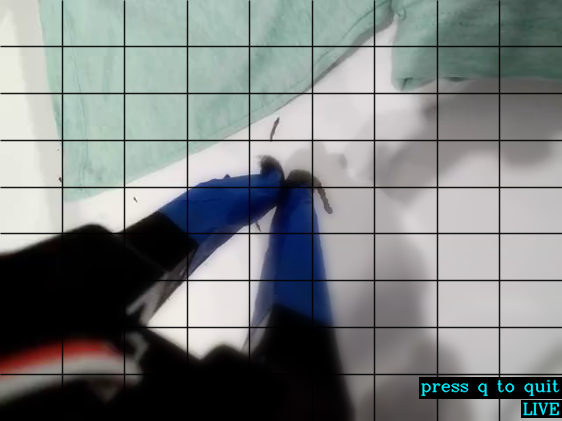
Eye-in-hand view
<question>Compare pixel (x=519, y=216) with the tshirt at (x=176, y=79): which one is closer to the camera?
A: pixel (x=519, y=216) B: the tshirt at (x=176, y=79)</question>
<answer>A</answer>
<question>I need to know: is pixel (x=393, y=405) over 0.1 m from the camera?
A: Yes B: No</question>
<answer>A</answer>
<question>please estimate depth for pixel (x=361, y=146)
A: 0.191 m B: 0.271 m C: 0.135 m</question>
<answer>A</answer>
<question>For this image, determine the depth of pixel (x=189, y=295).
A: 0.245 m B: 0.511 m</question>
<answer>A</answer>
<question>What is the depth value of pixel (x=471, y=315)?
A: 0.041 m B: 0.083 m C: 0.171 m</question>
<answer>C</answer>
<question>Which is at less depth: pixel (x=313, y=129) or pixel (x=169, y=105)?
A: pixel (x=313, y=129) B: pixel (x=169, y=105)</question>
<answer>A</answer>
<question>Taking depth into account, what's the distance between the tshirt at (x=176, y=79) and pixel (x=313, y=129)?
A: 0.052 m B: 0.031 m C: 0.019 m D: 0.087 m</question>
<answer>D</answer>
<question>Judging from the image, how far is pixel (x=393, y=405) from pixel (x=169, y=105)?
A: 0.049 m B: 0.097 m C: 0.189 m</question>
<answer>C</answer>
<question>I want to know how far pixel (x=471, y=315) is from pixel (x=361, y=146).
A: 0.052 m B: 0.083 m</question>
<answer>B</answer>
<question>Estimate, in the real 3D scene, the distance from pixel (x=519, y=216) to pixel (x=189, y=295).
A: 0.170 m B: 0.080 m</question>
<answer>A</answer>
